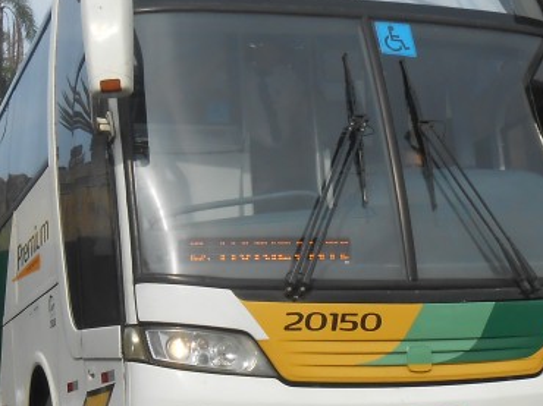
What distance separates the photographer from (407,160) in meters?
6.49

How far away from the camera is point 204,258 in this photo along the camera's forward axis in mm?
6112

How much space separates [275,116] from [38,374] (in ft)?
8.50

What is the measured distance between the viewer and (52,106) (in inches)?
309

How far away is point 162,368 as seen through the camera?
5.94m

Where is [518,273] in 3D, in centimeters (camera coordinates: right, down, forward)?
(116, 33, 642)

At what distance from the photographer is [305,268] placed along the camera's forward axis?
612 centimetres

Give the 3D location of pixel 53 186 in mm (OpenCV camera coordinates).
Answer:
(-1209, -89, 7625)

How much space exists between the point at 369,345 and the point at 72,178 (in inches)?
78.4

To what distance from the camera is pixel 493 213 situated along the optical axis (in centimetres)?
651

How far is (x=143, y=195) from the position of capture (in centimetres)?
629

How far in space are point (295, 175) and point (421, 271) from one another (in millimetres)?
736

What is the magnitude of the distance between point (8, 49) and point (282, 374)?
152ft

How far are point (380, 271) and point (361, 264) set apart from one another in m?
0.09

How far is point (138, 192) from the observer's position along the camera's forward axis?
6294mm

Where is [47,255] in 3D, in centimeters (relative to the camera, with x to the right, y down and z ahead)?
(-126, 30, 776)

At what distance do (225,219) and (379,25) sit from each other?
4.43ft

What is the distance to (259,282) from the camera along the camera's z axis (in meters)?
6.06
